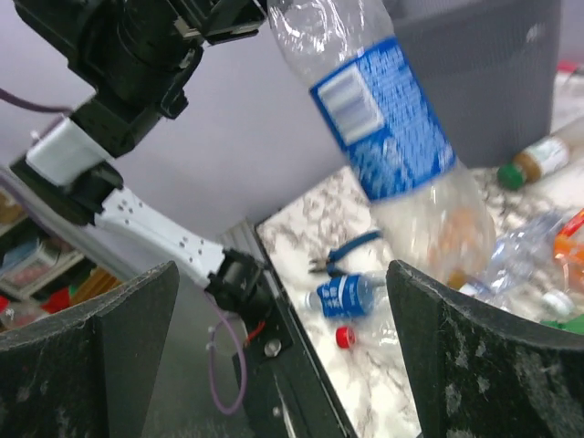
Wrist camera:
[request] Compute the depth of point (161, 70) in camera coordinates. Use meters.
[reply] around 0.267 m
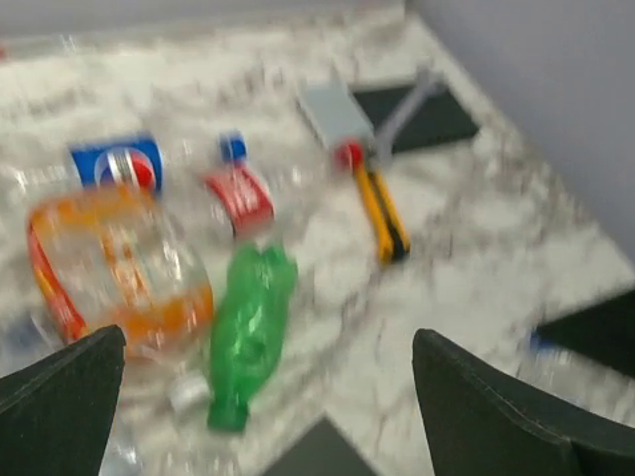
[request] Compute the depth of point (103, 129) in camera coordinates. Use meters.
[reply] around 0.535 m
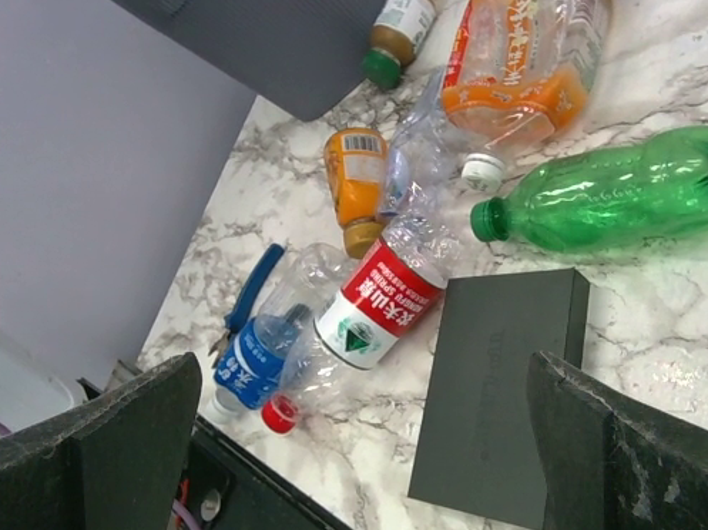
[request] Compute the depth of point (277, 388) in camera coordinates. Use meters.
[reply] around 0.515 m
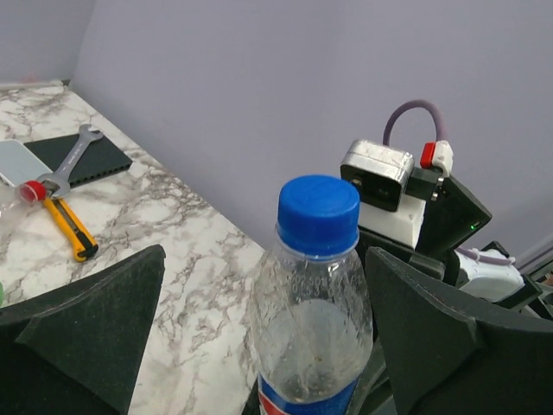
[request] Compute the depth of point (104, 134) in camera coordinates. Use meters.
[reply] around 0.696 m
